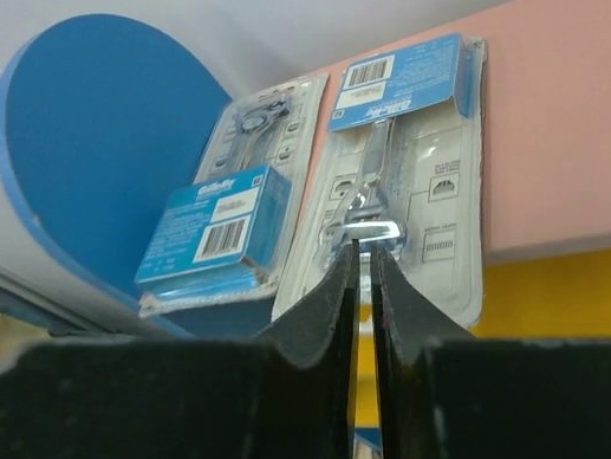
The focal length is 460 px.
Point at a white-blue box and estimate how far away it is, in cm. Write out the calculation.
Location: (220, 226)
Edge pixels: (194, 291), (246, 172)
Size in pixels = √((246 − 194)² + (291 − 172)²) = 130 px
True size ≈ 7.6 cm
Distance = focal length × true size / size in pixels = 460 × 7.6 / 130 = 26.9 cm
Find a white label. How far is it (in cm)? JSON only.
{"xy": [240, 202], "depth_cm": 26.7}
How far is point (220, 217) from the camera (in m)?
0.27
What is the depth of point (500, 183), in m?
0.22
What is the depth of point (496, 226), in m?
0.20
